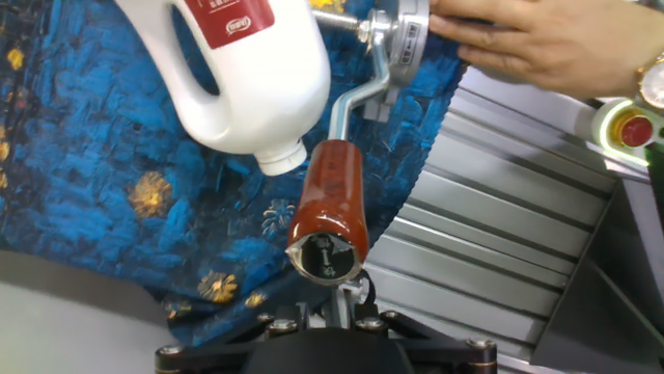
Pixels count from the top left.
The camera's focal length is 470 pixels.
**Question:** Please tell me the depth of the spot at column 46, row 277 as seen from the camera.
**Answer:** ~0.60 m.

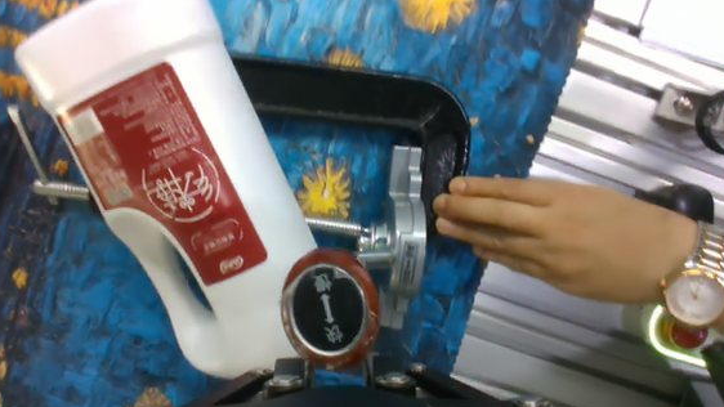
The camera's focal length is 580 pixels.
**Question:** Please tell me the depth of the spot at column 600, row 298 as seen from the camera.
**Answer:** ~0.43 m.

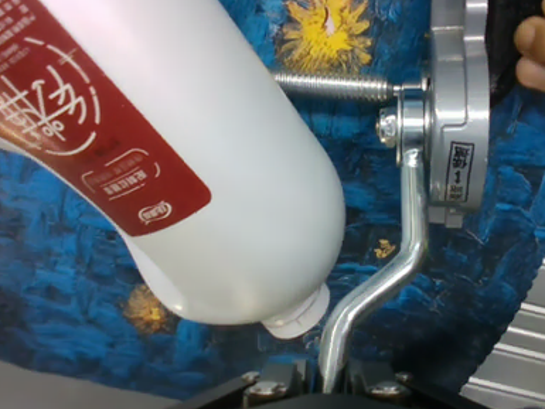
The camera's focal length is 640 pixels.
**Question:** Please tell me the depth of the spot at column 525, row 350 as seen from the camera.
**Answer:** ~0.42 m.

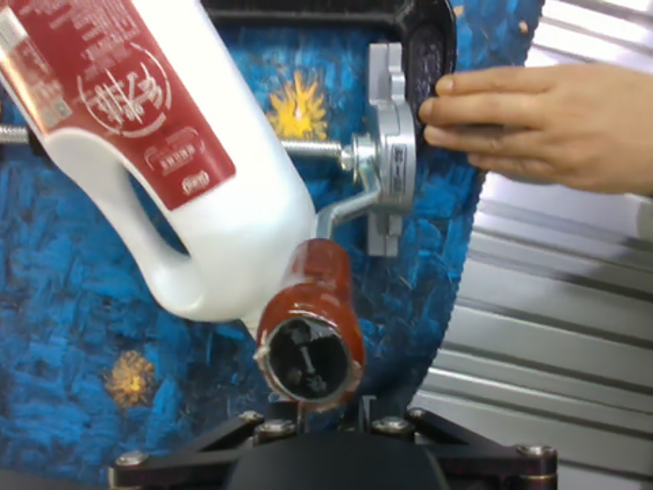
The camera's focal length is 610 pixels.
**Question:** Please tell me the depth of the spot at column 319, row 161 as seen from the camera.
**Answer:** ~0.46 m.

